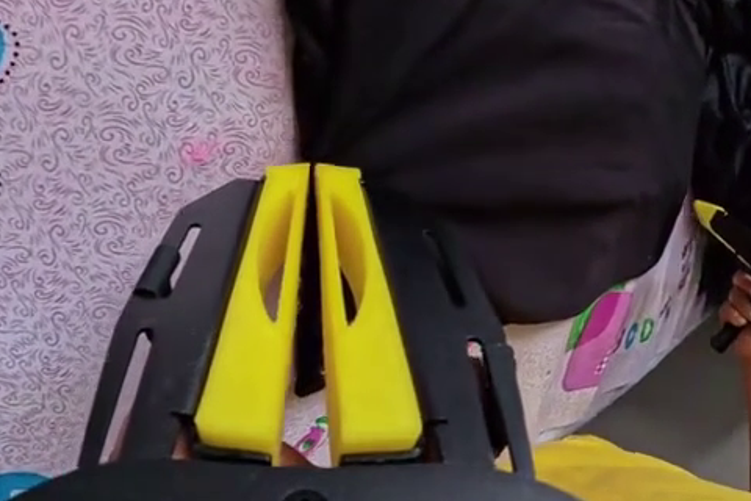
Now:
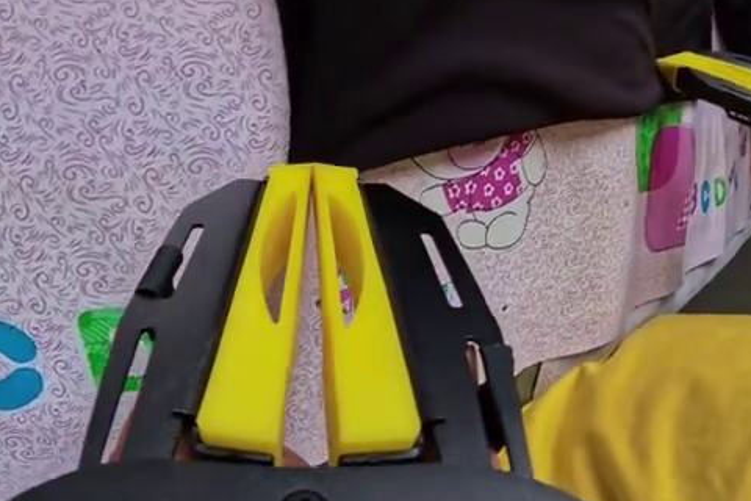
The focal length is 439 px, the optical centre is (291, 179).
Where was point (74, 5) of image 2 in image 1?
[113, 255]
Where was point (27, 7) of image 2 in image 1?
[69, 254]
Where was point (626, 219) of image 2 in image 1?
[544, 385]
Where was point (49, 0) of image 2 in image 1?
[90, 249]
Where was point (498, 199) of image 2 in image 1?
hidden
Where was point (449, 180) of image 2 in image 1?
hidden
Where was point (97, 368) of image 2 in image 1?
out of view
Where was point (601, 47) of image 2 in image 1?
[566, 259]
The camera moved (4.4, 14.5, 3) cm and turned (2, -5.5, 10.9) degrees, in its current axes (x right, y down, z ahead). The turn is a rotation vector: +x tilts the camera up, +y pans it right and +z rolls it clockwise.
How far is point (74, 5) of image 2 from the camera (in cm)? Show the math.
In image 1: (113, 255)
Lens distortion: too large to triangulate
Estimated depth ≈ 18.6 cm
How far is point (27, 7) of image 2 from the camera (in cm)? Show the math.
In image 1: (69, 254)
Lens distortion: too large to triangulate
Estimated depth ≈ 17.7 cm
